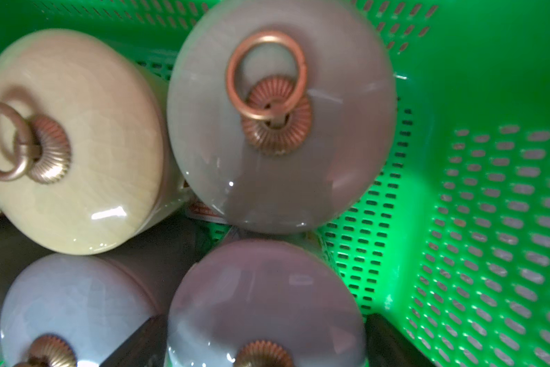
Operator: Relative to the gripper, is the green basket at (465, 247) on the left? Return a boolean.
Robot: false
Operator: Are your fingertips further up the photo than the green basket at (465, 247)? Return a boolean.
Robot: false
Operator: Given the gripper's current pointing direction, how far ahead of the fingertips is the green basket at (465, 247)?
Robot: approx. 39mm
